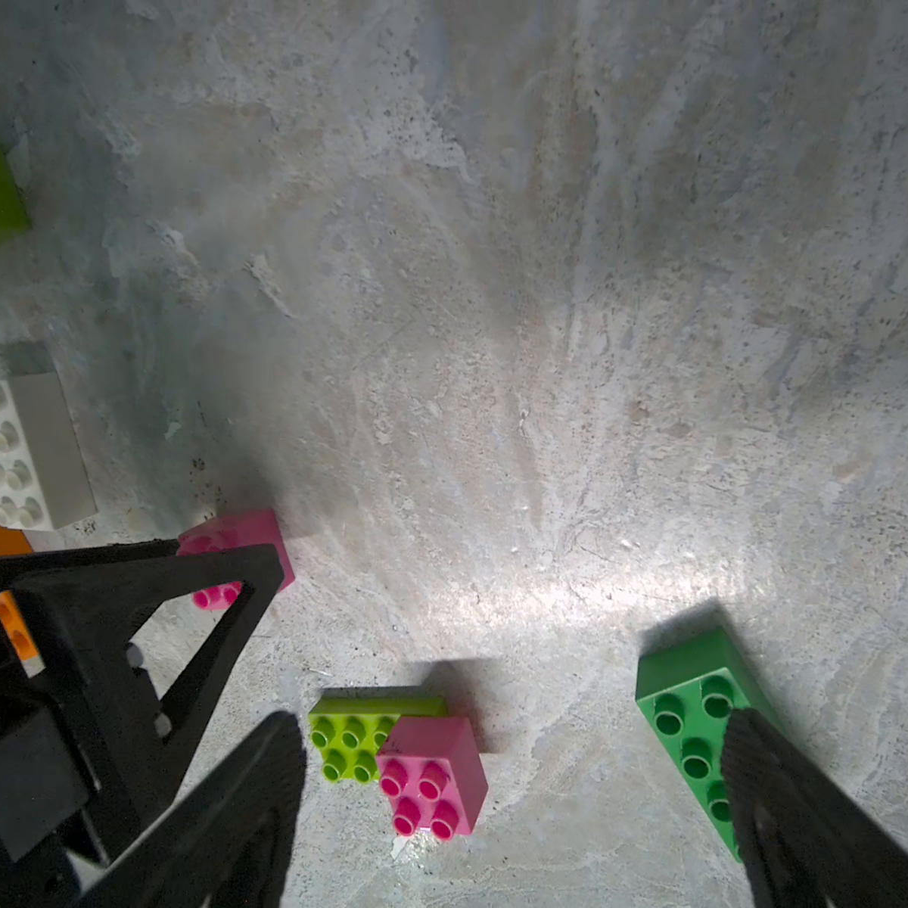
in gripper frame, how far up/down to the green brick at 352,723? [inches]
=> down: 4.1 in
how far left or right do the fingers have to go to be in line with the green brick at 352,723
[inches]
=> left: 2.6 in
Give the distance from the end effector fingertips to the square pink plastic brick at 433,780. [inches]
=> 4.1 in
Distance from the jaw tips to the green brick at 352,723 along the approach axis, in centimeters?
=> 8.0 cm
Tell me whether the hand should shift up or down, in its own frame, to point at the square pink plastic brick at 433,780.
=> down
